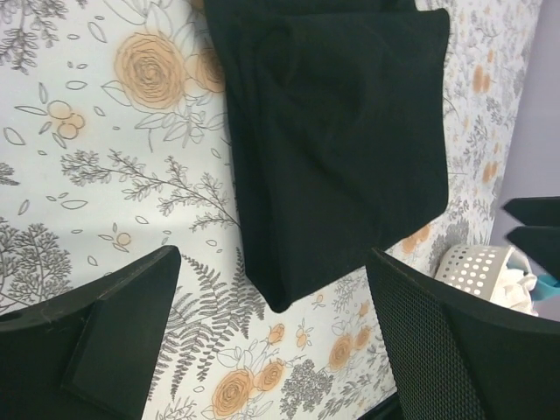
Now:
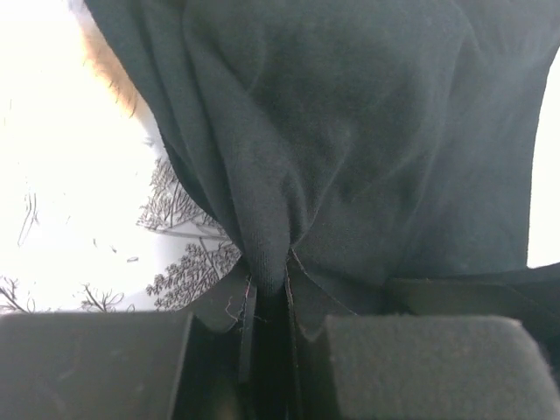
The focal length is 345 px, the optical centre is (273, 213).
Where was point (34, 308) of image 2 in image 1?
[183, 179]
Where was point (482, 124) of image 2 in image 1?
[407, 103]
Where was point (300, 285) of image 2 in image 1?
on the gripper
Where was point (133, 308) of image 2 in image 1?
[224, 190]
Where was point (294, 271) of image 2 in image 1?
on the gripper
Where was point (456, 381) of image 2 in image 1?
on the gripper
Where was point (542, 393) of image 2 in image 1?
on the gripper
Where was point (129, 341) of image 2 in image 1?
on the gripper
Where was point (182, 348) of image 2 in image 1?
on the gripper
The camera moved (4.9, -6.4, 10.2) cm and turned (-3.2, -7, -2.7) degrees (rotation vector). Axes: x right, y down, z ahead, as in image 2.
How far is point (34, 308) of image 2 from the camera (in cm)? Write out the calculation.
In image 1: (183, 179)
Lens distortion: small
Corrected for the turn = (183, 179) rotated by (3.2, 7, 2.7) degrees = (228, 157)
Disparity in x = 228 − 34 = 194 px
Pixels from centre = 228 − 273 = -45 px
Depth = (focal length × move right − pixels from centre × move ahead) ÷ disparity = (345 × 4.9 − (-45) × 10.2) ÷ 194 = (1690.5 − (-459)) ÷ 194 = 2149.5 ÷ 194 = 11.1 cm
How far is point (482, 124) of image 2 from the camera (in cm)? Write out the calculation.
In image 1: (407, 103)
Lens distortion: small
Corrected for the turn = (407, 103) rotated by (3.2, 7, 2.7) degrees = (468, 82)
Disparity in y = 82 − 124 = -42 px
Pixels from centre = 82 − 213 = -131 px
Depth = (focal length × move down − pixels from centre × move ahead) ÷ disparity = (345 × (-6.4) − (-131) × 10.2) ÷ (-42) = (-2208 − (-1336.2)) ÷ (-42) = -871.8 ÷ (-42) = 20.8 cm
